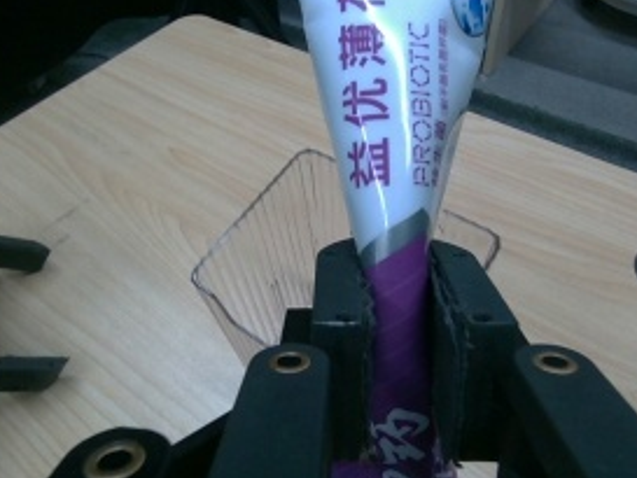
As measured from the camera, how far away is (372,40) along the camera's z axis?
0.084m

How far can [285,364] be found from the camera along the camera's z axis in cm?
7.3

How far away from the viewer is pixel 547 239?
13.92 inches

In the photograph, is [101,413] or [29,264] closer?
[101,413]

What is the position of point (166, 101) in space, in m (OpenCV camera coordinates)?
(-0.143, -0.130, 0.491)

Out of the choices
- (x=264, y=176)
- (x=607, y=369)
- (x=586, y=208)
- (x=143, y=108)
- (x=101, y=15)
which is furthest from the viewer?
(x=101, y=15)

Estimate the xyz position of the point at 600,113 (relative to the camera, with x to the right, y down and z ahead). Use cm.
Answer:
(76.2, -34.0, 132.7)

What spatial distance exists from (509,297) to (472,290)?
26.3 centimetres

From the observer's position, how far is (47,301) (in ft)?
1.161

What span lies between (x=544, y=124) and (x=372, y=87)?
1.401 meters

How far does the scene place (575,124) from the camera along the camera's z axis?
1.311 meters

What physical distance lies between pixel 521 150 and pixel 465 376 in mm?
379

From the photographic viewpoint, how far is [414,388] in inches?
3.61

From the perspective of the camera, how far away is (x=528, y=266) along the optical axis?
34.0cm

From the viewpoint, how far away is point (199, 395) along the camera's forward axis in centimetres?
30.1

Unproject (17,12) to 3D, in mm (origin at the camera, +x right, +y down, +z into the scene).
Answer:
(-788, -594, 1378)

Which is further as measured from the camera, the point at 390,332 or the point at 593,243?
the point at 593,243

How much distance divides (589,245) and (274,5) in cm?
143.4

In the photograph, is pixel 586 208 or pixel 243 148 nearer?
pixel 586 208

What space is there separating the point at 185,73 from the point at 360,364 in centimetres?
50.1

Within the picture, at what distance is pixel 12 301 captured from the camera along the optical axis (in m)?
0.356

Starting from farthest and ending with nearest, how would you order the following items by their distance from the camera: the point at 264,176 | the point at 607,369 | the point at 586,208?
the point at 264,176, the point at 586,208, the point at 607,369

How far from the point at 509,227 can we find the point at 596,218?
2.56 inches
